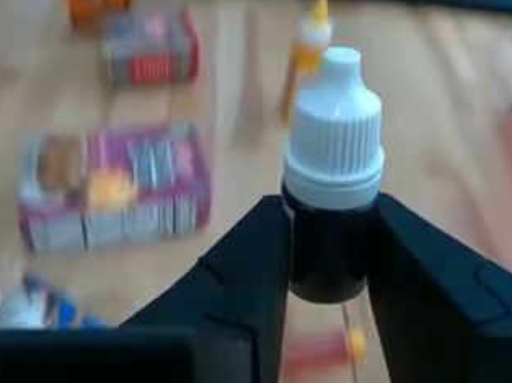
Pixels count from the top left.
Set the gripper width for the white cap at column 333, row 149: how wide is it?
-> 14 mm
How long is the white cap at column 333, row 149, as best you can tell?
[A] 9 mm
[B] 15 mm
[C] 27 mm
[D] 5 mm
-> [C] 27 mm
